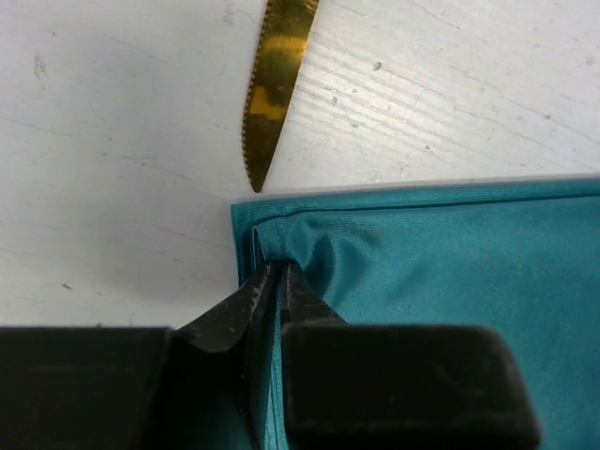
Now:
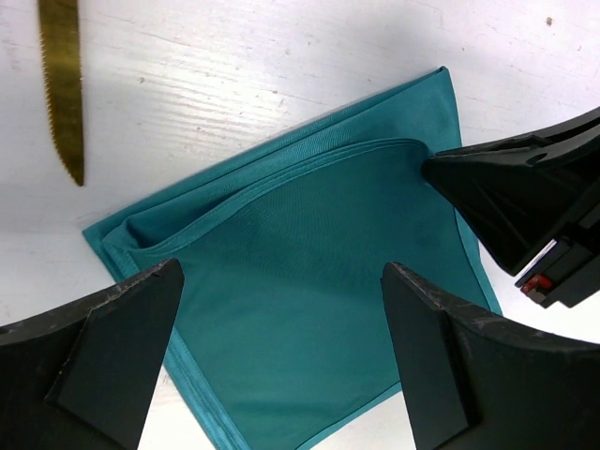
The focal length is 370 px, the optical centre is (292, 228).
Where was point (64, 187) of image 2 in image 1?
[237, 189]
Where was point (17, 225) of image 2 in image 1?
[170, 224]
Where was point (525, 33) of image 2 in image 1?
out of view
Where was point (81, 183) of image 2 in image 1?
[258, 188]
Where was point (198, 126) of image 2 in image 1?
[427, 144]
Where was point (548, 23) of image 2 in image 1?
out of view
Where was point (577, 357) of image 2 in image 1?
on the gripper
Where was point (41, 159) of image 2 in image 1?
[221, 149]
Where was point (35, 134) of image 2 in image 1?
[223, 114]
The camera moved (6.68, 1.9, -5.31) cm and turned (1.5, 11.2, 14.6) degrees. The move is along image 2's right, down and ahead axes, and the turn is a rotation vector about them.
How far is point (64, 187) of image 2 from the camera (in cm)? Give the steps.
Same point in image 1: (237, 189)
Lens distortion: small
Corrected for the turn = (237, 189) rotated by (-1.5, -11.2, -14.6) degrees = (153, 222)
Shift in x = 153 − 64 = 89 px
Pixels from centre = 153 − 292 = -139 px
Depth = (focal length × move right − pixels from centre × move ahead) / shift = (370 × 6.68 − (-139) × (-5.31)) / 89 = (2471.6 − 738.09) / 89 = 1733.51 / 89 = 19.5 cm
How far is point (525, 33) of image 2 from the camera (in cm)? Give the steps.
Same point in image 1: out of view, so can't triangulate
Depth by eye ≈ 26.8 cm
